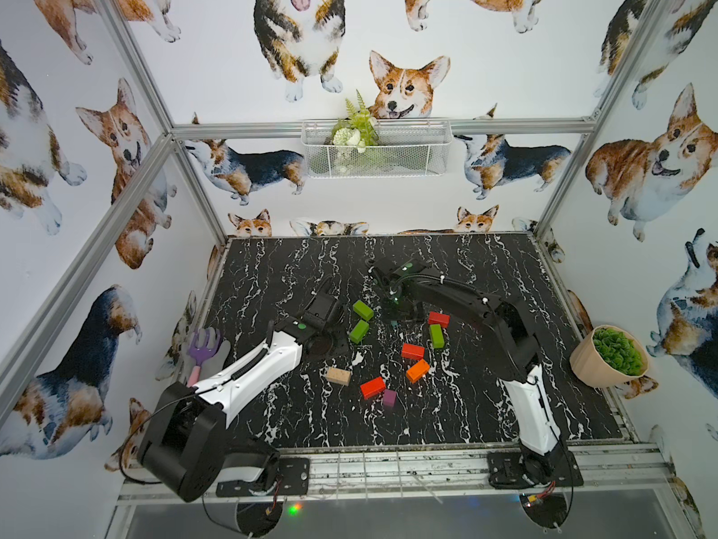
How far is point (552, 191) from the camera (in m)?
1.145
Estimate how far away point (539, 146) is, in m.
1.022
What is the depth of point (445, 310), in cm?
64.1
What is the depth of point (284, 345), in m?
0.571
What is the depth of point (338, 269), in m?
1.146
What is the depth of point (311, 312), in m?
0.682
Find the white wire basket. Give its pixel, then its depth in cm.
(416, 149), 86.7 cm
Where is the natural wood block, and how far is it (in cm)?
(340, 376), 87.8 cm
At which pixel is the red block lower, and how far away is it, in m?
(370, 389), 0.862 m
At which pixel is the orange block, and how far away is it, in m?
(418, 371), 0.887 m
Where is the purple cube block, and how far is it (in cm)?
(390, 396), 86.7 cm
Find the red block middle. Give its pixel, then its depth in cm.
(411, 351), 92.6 cm
